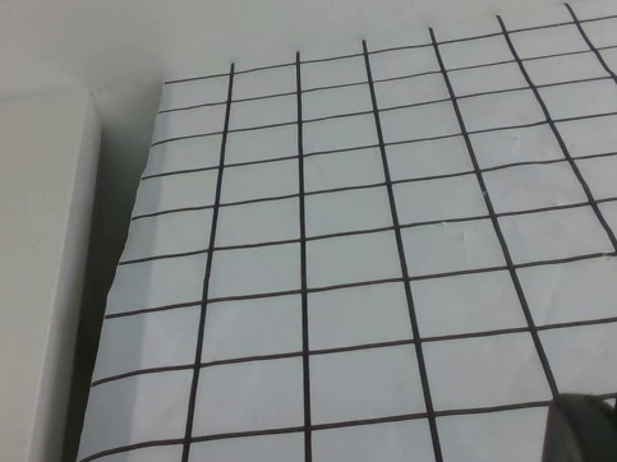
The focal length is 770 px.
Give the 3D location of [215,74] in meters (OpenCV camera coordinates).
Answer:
(-0.072, -0.120, 0.596)

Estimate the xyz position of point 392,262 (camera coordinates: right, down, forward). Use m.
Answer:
(0.043, 0.016, 0.397)

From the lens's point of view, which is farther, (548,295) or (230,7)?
(230,7)

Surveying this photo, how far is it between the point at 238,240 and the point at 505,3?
297 mm

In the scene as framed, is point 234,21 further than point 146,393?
Yes

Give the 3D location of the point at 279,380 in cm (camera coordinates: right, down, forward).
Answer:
(-1.3, 6.8, 34.5)

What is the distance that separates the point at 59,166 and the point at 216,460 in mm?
285

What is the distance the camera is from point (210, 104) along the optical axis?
0.561m

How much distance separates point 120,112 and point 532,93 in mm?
319

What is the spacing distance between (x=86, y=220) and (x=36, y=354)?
0.141 m

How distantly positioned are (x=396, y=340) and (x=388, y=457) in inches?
2.50

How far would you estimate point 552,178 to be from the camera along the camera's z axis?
430 mm

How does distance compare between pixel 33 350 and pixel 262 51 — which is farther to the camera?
pixel 262 51

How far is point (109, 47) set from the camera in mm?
589

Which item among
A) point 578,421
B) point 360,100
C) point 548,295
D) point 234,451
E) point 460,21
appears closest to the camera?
point 578,421

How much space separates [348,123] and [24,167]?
0.734 ft

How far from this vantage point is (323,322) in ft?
1.214

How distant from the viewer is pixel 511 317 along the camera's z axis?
35.4 cm

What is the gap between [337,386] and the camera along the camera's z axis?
33.8 centimetres

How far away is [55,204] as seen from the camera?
0.492 m

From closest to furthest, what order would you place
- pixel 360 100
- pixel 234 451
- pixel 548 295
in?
pixel 234 451, pixel 548 295, pixel 360 100

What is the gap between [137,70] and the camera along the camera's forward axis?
1.976 ft

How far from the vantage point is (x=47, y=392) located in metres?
0.371
